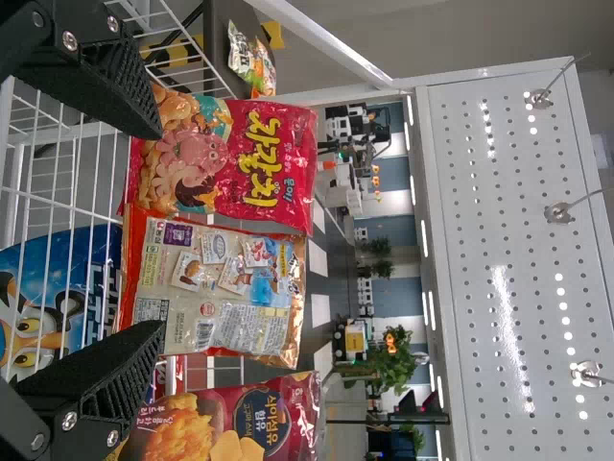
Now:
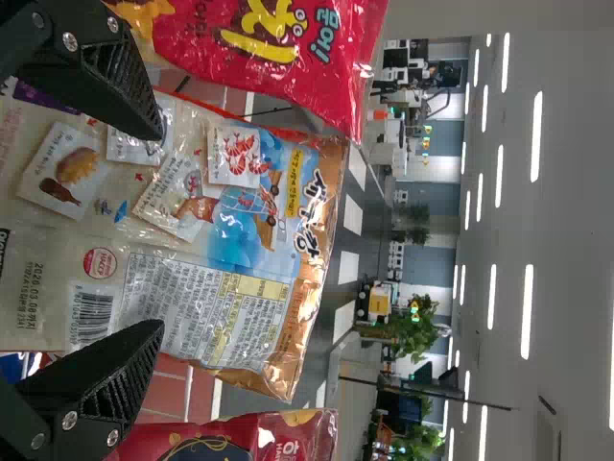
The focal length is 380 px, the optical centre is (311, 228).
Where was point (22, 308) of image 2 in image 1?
[176, 333]
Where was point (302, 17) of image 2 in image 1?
[278, 185]
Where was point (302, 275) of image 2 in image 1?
[293, 304]
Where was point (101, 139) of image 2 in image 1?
[200, 255]
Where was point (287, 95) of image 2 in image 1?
[274, 220]
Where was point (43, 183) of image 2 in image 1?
[181, 278]
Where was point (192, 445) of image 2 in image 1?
[253, 391]
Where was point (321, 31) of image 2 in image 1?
[287, 188]
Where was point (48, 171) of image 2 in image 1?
[182, 272]
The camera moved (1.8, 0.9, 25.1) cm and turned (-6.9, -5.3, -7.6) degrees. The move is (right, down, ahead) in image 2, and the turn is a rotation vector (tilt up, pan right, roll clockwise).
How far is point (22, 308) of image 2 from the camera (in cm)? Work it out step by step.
In image 1: (176, 333)
Lens distortion: small
Without the rotation = (176, 333) rotated by (6.9, 5.3, 7.6) degrees = (208, 268)
Shift in x = 208 - 22 = 186 px
Pixels from centre = 208 - 311 = -103 px
Depth = (focal length * move right - pixels from centre * move ahead) / shift = (380 * 1.8 - (-103) * 25.1) / 186 = (684 - (-2585.3)) / 186 = 3269.3 / 186 = 17.6 cm
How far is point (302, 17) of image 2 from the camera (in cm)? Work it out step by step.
In image 1: (278, 185)
Lens distortion: small
Without the rotation = (278, 185) rotated by (6.9, 5.3, 7.6) degrees = (322, 136)
Shift in y = 136 - 17 = 119 px
Pixels from centre = 136 - 228 = -92 px
Depth = (focal length * move down - pixels from centre * move ahead) / shift = (380 * 0.9 - (-92) * 25.1) / 119 = (342 - (-2309.2)) / 119 = 2651.2 / 119 = 22.3 cm
